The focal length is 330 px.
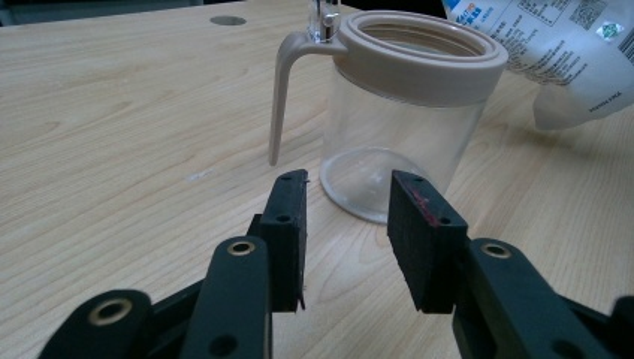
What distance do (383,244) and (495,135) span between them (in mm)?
173

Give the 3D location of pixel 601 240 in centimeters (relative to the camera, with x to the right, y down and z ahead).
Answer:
(16.9, 3.6, 19.2)

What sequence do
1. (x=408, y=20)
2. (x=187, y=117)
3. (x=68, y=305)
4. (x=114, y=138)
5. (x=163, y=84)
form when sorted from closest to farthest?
(x=68, y=305), (x=408, y=20), (x=114, y=138), (x=187, y=117), (x=163, y=84)

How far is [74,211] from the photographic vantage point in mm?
169

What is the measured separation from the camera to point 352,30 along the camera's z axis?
14.1cm

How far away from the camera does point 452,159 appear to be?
0.540 feet

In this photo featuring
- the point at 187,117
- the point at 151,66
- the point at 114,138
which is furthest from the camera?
the point at 151,66

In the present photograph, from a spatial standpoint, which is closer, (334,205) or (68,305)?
(68,305)

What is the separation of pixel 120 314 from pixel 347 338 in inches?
3.93

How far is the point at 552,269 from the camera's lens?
0.560 feet

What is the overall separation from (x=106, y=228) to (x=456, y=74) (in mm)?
177

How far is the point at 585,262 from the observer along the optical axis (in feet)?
0.580

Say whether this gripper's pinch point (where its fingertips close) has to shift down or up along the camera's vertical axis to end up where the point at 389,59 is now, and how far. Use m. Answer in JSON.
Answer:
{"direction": "up", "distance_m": 0.055}

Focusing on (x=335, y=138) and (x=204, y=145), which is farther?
(x=204, y=145)

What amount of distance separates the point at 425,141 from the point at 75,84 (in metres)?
0.287

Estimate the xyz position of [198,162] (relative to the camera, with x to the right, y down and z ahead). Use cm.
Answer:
(-7.7, -1.1, 21.0)

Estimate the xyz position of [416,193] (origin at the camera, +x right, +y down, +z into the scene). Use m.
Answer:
(0.027, 0.004, 0.087)

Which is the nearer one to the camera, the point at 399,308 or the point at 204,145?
the point at 399,308

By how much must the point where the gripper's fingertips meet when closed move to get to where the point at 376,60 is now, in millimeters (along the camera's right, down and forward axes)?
(14, -55, 16)

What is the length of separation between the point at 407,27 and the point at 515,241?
0.441 ft

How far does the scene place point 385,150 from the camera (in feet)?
0.512

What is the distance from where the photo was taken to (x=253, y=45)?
1.263ft

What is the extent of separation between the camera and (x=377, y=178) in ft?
0.546

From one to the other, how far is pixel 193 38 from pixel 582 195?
41.0cm

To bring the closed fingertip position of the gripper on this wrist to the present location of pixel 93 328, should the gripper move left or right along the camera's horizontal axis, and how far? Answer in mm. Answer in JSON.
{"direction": "left", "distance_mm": 46}

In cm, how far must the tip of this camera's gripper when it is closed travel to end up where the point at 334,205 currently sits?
7.9

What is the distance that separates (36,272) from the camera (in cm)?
14.1
